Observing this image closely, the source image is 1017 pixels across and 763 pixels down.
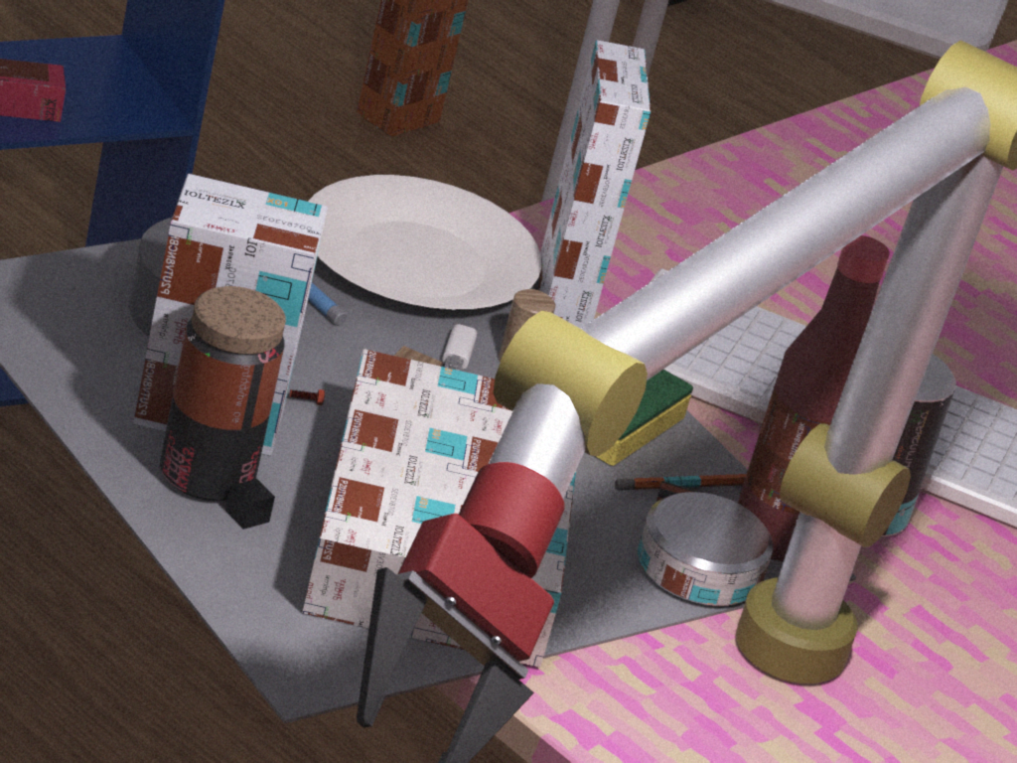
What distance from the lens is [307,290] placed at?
2125mm

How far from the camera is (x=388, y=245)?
2430mm

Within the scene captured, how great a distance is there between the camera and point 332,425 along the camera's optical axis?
223.0cm

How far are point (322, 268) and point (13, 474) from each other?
0.99 metres

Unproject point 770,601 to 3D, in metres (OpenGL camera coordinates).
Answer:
(0.167, -0.140, -2.116)

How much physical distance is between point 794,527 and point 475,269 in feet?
1.19

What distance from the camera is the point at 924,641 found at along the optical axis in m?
2.18

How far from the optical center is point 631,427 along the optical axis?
225.5cm

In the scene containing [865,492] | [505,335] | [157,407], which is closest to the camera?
[865,492]

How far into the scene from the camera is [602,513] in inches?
87.16

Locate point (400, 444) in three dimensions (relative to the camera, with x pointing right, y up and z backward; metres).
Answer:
(-0.069, -0.040, -2.121)

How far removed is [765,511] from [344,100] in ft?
6.42

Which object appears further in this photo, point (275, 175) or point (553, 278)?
point (275, 175)

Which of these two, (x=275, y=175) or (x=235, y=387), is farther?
(x=275, y=175)

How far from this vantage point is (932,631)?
2188mm

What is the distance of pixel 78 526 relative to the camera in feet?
10.66

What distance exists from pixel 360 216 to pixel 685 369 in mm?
277
